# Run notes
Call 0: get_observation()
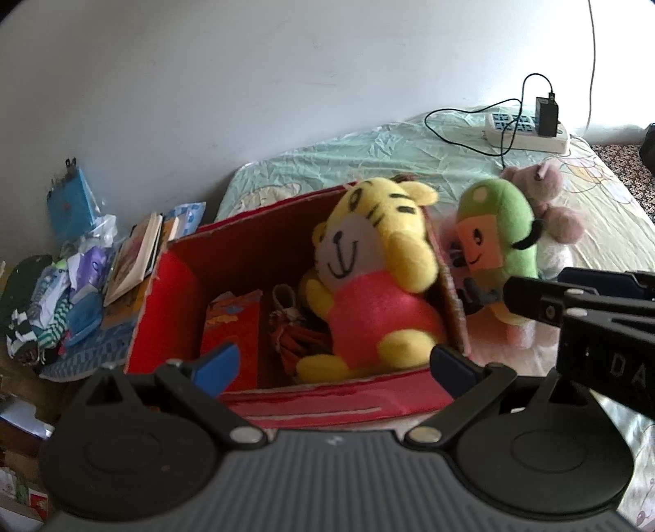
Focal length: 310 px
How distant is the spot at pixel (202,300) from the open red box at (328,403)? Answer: 24.7cm
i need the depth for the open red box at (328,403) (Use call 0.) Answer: 20.0cm
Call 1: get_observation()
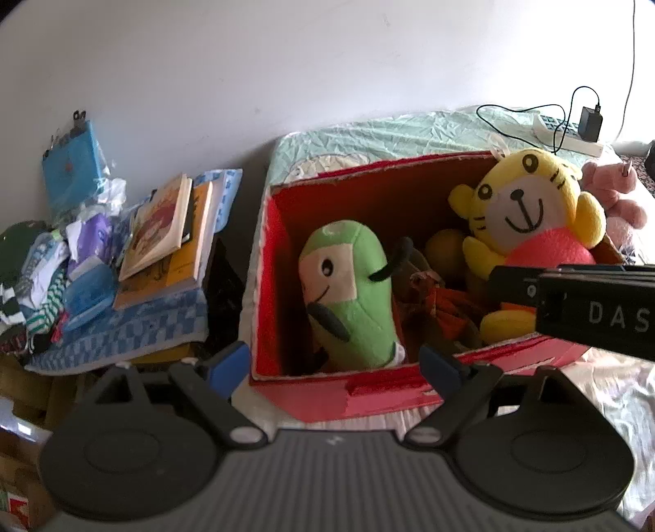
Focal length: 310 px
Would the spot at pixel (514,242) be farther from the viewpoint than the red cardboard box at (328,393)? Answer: yes
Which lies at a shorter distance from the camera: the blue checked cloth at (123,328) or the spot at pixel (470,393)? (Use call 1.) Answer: the spot at pixel (470,393)
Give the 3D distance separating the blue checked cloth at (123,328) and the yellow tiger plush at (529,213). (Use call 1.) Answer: 53.5cm
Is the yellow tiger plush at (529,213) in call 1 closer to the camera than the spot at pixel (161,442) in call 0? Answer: no
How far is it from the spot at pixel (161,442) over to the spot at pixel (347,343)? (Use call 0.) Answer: 18.2cm
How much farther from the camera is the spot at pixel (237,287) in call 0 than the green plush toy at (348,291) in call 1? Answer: 16.5cm
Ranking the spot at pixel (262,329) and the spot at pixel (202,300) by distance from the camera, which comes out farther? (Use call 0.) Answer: the spot at pixel (202,300)
